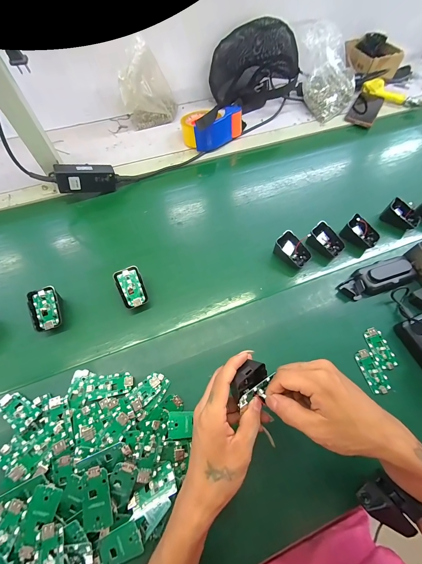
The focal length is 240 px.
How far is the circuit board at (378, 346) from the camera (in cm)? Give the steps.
Endpoints: (368, 328), (392, 369)
True size ≈ 7.7 cm
Size in the image = √((392 − 368)² + (369 − 328)²) = 48 px
Depth = focal length × true size ÷ size in the image = 240 × 7.7 ÷ 48 = 38.5 cm
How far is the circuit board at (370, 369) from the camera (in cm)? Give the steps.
Endpoints: (360, 350), (385, 394)
True size ≈ 7.9 cm
Size in the image = √((385 − 360)² + (394 − 350)²) = 51 px
Depth = focal length × true size ÷ size in the image = 240 × 7.9 ÷ 51 = 37.2 cm
